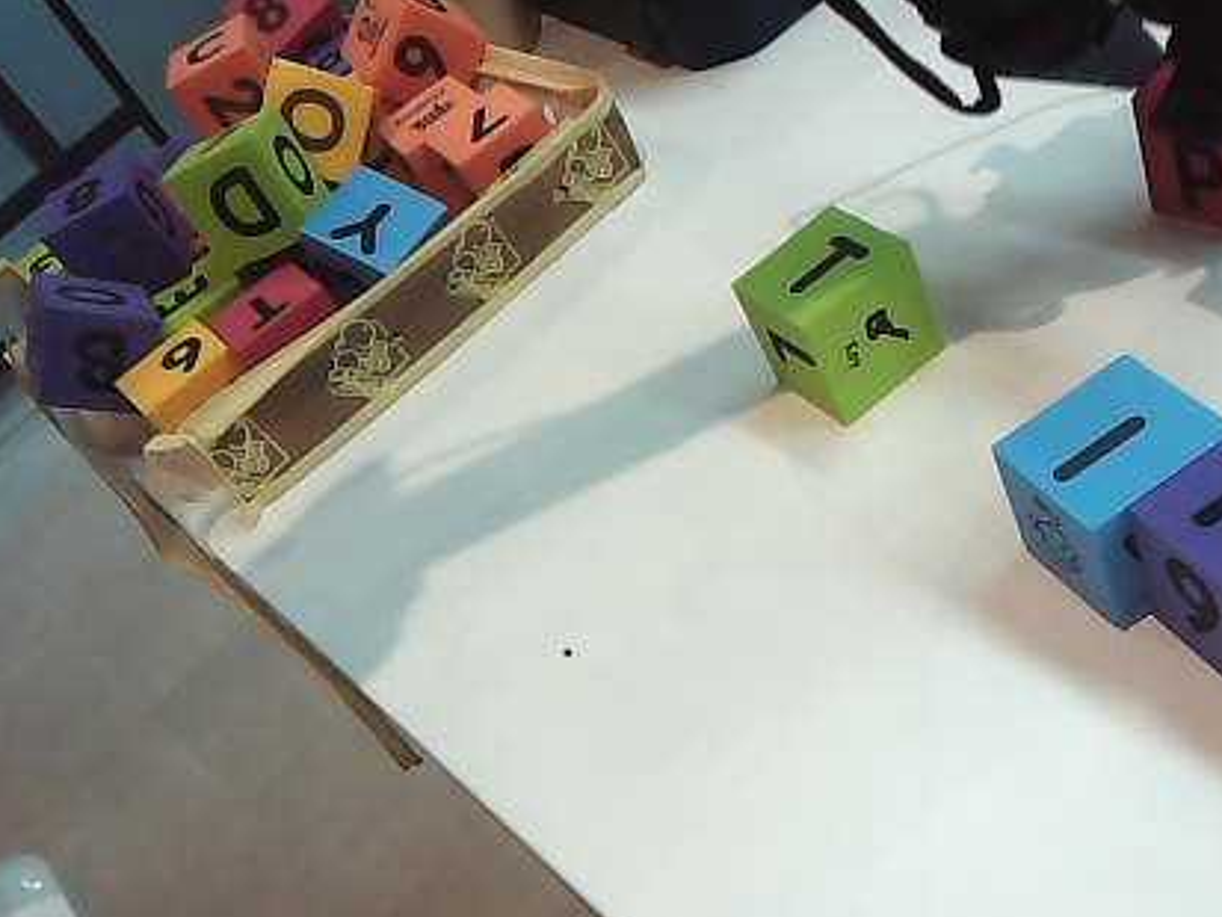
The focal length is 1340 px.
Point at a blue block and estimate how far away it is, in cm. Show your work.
Position in the image: (1122, 433)
Edges: (1048, 565), (1170, 382)
Size in pixels = √((1170 - 1048)² + (565 - 382)²) = 220 px
Physical size ≈ 6.4 cm
Distance from the camera = focal length · physical size / size in pixels = 1340 · 6.4 / 220 = 39.0 cm
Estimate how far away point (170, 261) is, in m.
0.687
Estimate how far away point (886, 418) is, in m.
0.509
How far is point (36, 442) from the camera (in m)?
2.525
